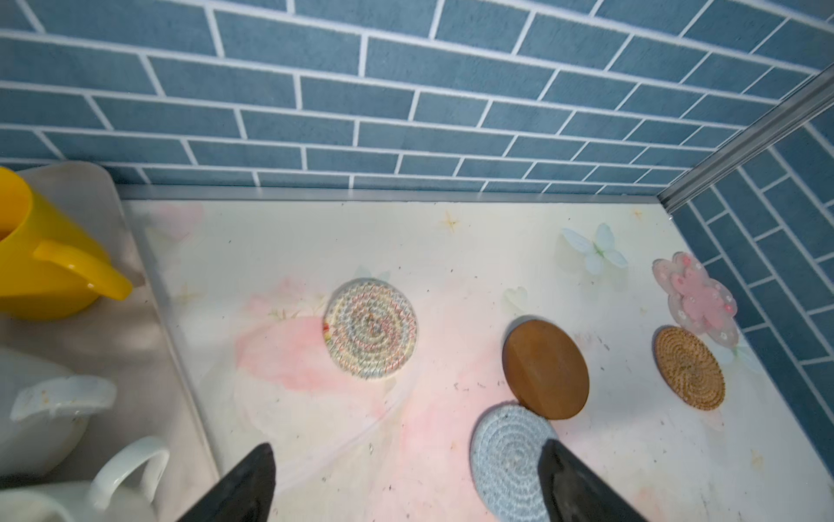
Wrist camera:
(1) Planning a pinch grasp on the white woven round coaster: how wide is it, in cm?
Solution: That'd be about 10 cm.
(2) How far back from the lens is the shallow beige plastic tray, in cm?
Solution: Its depth is about 27 cm.
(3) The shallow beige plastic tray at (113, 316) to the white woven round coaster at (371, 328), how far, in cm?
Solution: Roughly 24 cm in a straight line.
